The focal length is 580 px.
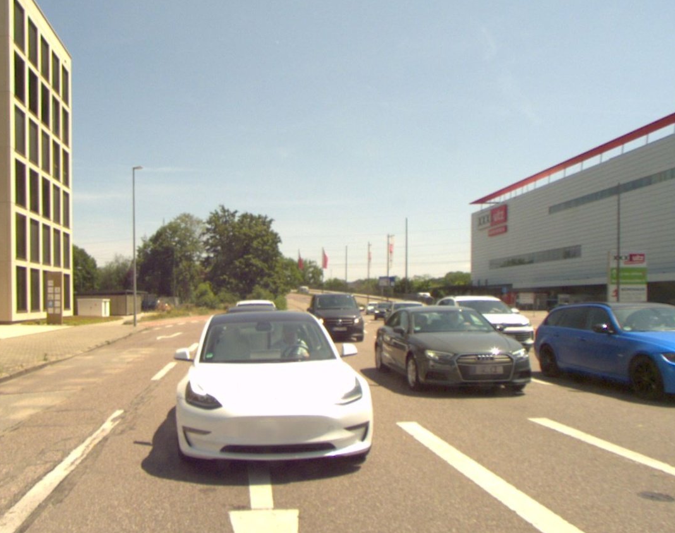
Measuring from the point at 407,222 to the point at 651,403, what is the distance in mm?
63459

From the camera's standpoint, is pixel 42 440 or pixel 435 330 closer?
pixel 42 440

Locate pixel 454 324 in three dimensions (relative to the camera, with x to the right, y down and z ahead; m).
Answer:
(2.08, 1.17, 11.77)

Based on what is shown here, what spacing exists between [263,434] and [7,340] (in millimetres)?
21817

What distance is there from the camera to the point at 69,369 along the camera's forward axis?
47.7 feet

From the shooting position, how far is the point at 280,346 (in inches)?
292

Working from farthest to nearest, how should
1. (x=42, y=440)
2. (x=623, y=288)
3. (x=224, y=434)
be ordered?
(x=623, y=288) > (x=42, y=440) > (x=224, y=434)

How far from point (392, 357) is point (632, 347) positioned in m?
3.64

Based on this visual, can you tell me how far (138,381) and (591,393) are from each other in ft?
28.3

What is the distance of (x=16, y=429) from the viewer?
286 inches

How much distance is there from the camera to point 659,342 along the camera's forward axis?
983 cm

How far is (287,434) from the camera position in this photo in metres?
4.75

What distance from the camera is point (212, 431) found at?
15.7ft

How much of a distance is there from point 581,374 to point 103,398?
8.37 m

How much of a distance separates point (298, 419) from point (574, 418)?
494cm

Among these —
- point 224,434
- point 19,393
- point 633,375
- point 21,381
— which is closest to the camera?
point 224,434

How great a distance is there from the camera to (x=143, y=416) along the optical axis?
8140 mm

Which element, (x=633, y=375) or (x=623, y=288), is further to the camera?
(x=623, y=288)

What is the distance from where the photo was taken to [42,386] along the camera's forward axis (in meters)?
11.5

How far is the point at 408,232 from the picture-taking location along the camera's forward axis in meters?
72.2

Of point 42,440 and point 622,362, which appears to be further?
point 622,362

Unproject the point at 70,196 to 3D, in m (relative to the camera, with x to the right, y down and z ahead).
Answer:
(-23.38, -6.22, 46.98)

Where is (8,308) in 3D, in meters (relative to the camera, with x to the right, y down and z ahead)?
(-21.04, 2.57, 33.11)
